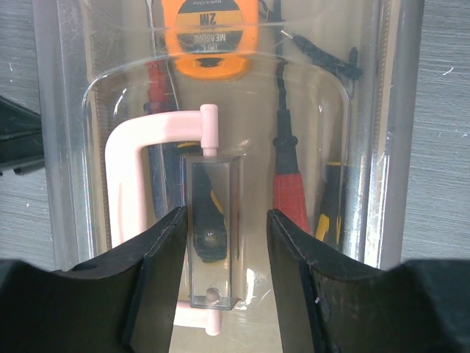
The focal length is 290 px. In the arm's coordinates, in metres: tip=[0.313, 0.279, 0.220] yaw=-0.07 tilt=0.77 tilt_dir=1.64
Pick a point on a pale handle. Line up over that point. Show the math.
Pale handle: pixel (121, 169)
Going straight down, the gripper lands at: (226, 214)
Error right in the picture: about -0.054 m
Error up in the picture: about 0.023 m
Picture right, in the arm's axes = (cos(yaw), sin(yaw)) = (cos(-0.07), sin(-0.07)) = (0.998, -0.070)
Picture up, in the arm's axes = (-sin(yaw), cos(yaw)) = (0.070, 0.998)
Move = error right * picture right + error up * picture up = -0.054 * (0.998, -0.070) + 0.023 * (0.070, 0.998) = (-0.052, 0.027) m
Target = tip + move = (0.313, 0.279) + (-0.052, 0.027) = (0.261, 0.306) m
Length of the move = sqrt((-0.052)^2 + 0.027^2) = 0.059 m
Lined up before the move (within 0.02 m)? 0.059 >= 0.02, so no
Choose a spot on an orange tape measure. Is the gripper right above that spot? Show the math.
Orange tape measure: pixel (209, 37)
Going straight down, the gripper lands at: (226, 214)
Error right in the picture: about -0.015 m
Error up in the picture: about 0.100 m
Picture right, in the arm's axes = (cos(yaw), sin(yaw)) = (cos(-0.07), sin(-0.07)) = (0.998, -0.070)
Picture up, in the arm's axes = (-sin(yaw), cos(yaw)) = (0.070, 0.998)
Move = error right * picture right + error up * picture up = -0.015 * (0.998, -0.070) + 0.100 * (0.070, 0.998) = (-0.008, 0.101) m
Target = tip + move = (0.313, 0.279) + (-0.008, 0.101) = (0.305, 0.380) m
Length of the move = sqrt((-0.008)^2 + 0.101^2) = 0.101 m
Lined up (within 0.02 m)? 0.101 >= 0.02, so no
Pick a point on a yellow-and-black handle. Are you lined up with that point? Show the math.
Yellow-and-black handle: pixel (330, 213)
Going straight down, the gripper lands at: (226, 214)
Error right in the picture: about 0.064 m
Error up in the picture: about -0.011 m
Picture right, in the arm's axes = (cos(yaw), sin(yaw)) = (cos(-0.07), sin(-0.07)) = (0.998, -0.070)
Picture up, in the arm's axes = (-sin(yaw), cos(yaw)) = (0.070, 0.998)
Move = error right * picture right + error up * picture up = 0.064 * (0.998, -0.070) + (-0.011) * (0.070, 0.998) = (0.063, -0.015) m
Target = tip + move = (0.313, 0.279) + (0.063, -0.015) = (0.376, 0.264) m
Length of the move = sqrt(0.063^2 + (-0.015)^2) = 0.065 m
Lined up (within 0.02 m)? 0.065 >= 0.02, so no
